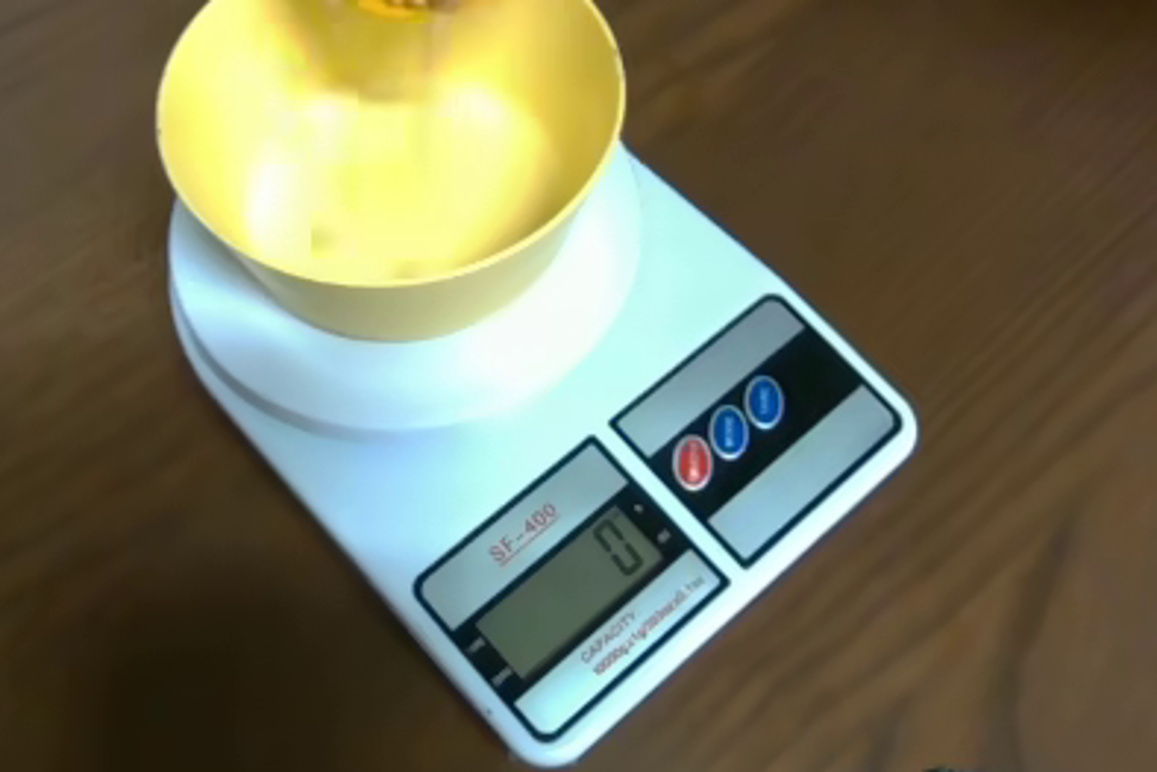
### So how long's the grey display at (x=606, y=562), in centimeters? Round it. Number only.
5

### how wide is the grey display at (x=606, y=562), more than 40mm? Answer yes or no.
no

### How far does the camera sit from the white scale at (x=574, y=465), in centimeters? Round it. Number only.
27

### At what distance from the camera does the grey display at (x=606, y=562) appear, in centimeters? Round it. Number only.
26

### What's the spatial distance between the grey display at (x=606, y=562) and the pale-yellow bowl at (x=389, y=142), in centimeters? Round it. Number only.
14

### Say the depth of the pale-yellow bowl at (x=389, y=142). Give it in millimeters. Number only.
288

